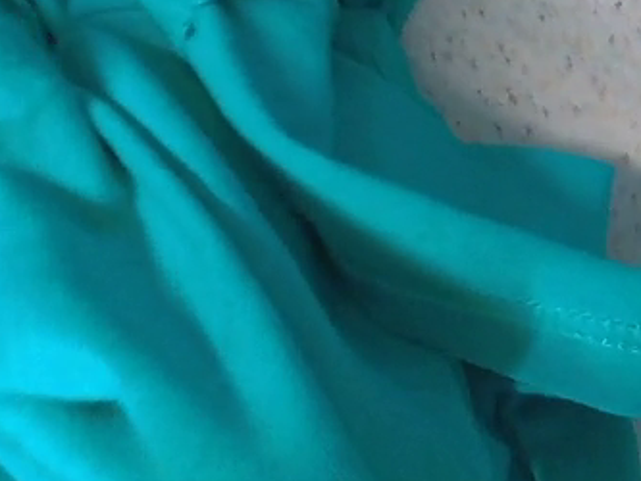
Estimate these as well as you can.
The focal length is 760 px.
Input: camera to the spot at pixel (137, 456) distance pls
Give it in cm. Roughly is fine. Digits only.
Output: 9
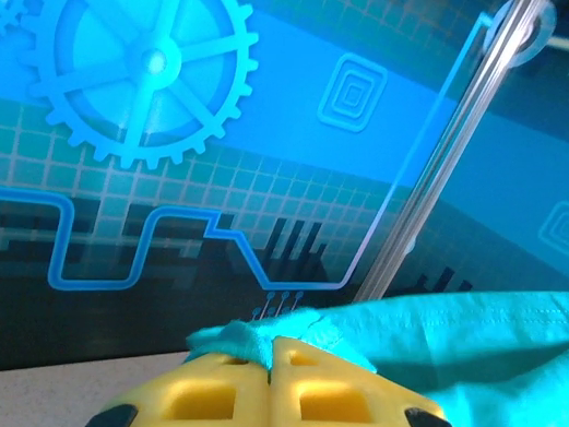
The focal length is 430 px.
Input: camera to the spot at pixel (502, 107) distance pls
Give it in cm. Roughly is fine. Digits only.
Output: 80
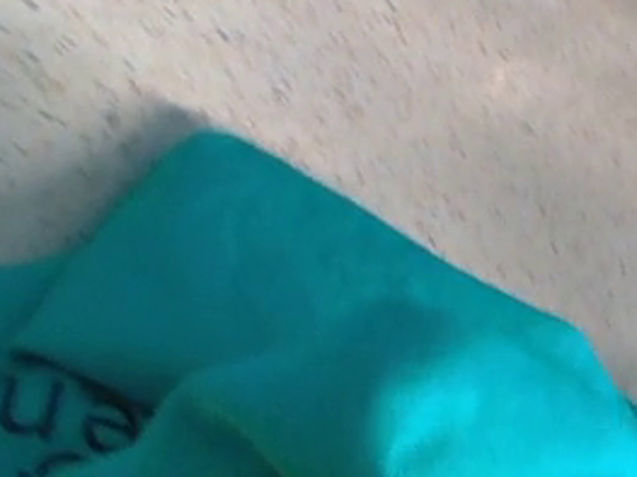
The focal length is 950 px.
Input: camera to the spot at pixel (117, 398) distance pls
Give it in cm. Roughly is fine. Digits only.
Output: 23
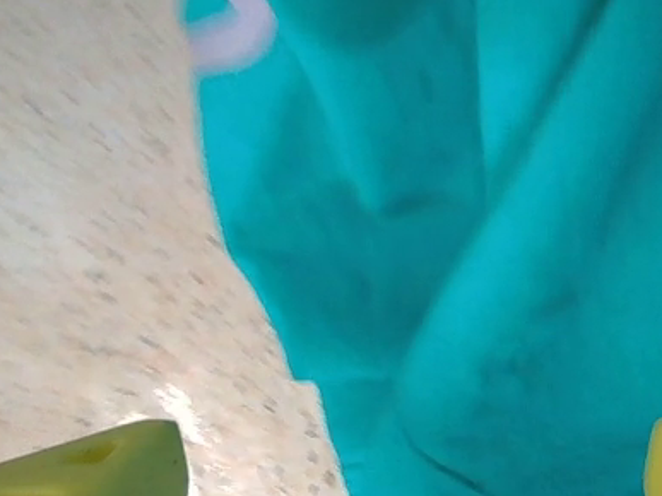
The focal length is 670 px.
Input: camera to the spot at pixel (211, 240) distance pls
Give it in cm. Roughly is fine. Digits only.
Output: 24
